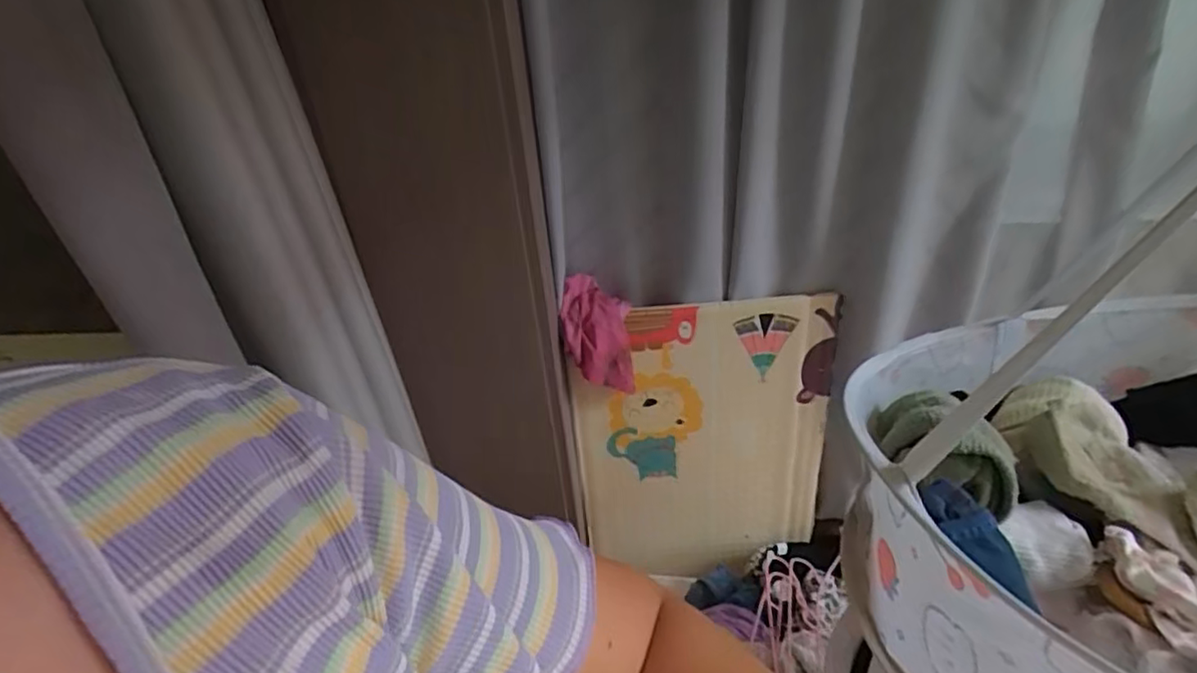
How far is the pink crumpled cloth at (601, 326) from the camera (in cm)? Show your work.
Edges: (591, 275), (597, 385)
Real size ≈ 16.6 cm
Size in pixels = √((597 - 591)² + (385 - 275)²) = 110 px
Focal length ≈ 630 px
Depth = focal length × real size / size in pixels = 630 × 16.6 / 110 = 95.1 cm
